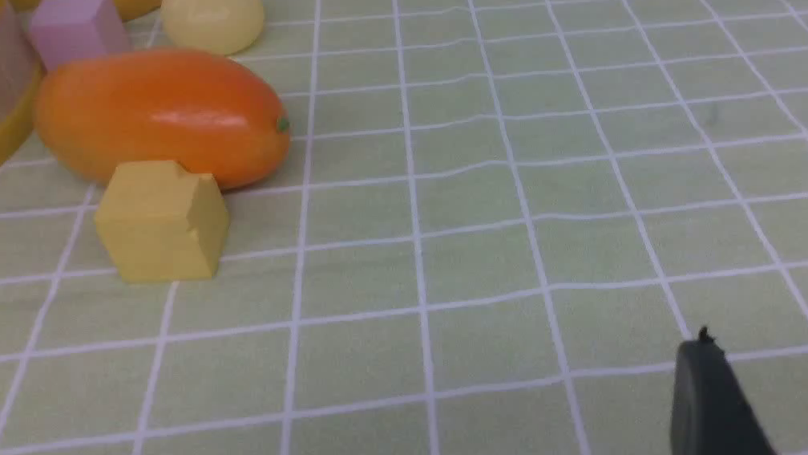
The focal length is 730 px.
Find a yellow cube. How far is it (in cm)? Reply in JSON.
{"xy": [162, 214], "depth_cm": 27.6}
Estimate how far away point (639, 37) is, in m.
0.431
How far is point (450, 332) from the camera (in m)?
0.277
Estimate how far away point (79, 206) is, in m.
0.332
